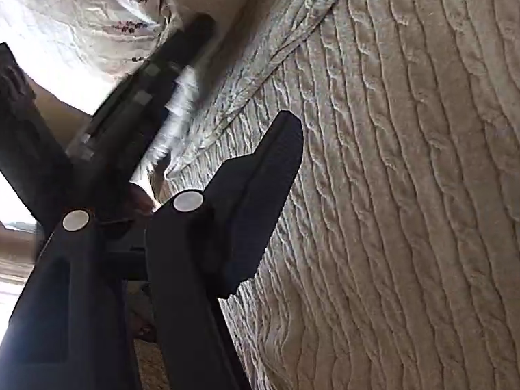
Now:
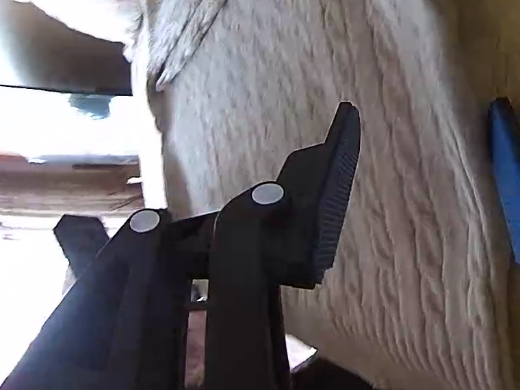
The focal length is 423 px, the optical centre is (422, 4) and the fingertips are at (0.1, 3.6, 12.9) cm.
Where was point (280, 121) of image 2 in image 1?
[350, 224]
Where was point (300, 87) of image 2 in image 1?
[380, 189]
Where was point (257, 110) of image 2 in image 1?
[314, 208]
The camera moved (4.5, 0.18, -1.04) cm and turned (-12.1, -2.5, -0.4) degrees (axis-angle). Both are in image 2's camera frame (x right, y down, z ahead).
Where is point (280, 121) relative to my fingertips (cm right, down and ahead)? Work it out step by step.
In image 1: (350, 224)
Lens distortion: significant, but it mostly cancels in the depth
Corrected for the turn = (350, 224) rotated by (12.1, 2.5, 0.4) degrees = (373, 119)
Shift in x = 373 - 280 = 93 px
Pixels from centre = 373 - 422 = -49 px
Depth = (focal length × move right - pixels from centre × move ahead) / shift = (423 × 4.5 - (-49) × (-1.04)) / 93 = (1903.5 - 50.96) / 93 = 1852.54 / 93 = 19.9 cm
Right of the camera ≈ -7.2 cm
Down from the camera ≈ 5.9 cm
From the fingertips = (right, down, depth) - fingertips = (-7.2, 5.9, 19.9) - (0.1, 3.6, 12.9) = (-7.3, 2.3, 7.0) cm
Between the fingers? no
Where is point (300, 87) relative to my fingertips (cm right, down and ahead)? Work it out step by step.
In image 1: (380, 189)
Lens distortion: significant, but it mostly cancels in the depth
Corrected for the turn = (380, 189) rotated by (12.1, 2.5, 0.4) degrees = (400, 90)
Shift in x = 400 - 300 = 100 px
Pixels from centre = 400 - 422 = -22 px
Depth = (focal length × move right - pixels from centre × move ahead) / shift = (423 × 4.5 - (-22) × (-1.04)) / 100 = (1903.5 - 22.88) / 100 = 1880.62 / 100 = 18.8 cm
Right of the camera ≈ -5.7 cm
Down from the camera ≈ 3.8 cm
From the fingertips = (right, down, depth) - fingertips = (-5.7, 3.8, 18.8) - (0.1, 3.6, 12.9) = (-5.8, 0.2, 5.9) cm
Between the fingers? no
